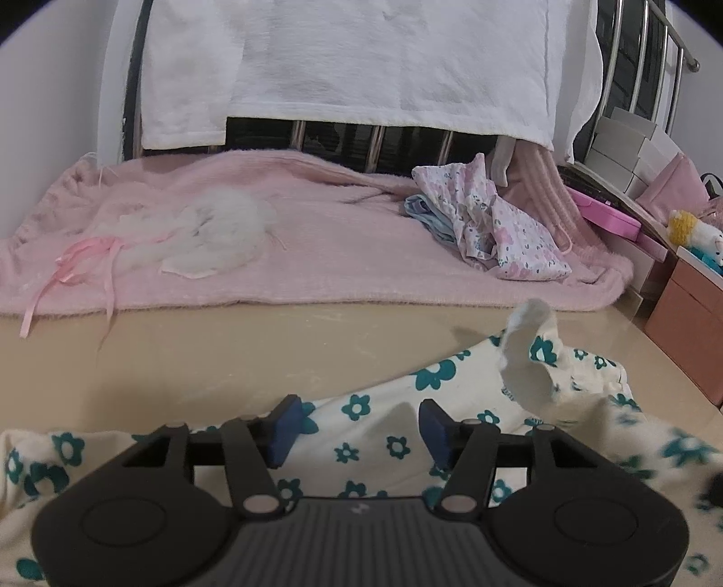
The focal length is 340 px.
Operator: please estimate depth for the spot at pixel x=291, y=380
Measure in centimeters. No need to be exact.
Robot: 19 cm.
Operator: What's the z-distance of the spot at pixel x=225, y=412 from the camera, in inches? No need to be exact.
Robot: 6 in, roughly.
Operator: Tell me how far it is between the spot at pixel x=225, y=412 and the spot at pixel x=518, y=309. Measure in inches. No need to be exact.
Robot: Straight line: 7 in.
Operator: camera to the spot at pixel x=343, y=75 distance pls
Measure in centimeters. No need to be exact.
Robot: Maybe 37 cm.
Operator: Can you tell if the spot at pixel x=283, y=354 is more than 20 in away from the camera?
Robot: no
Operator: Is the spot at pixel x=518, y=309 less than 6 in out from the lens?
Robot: no
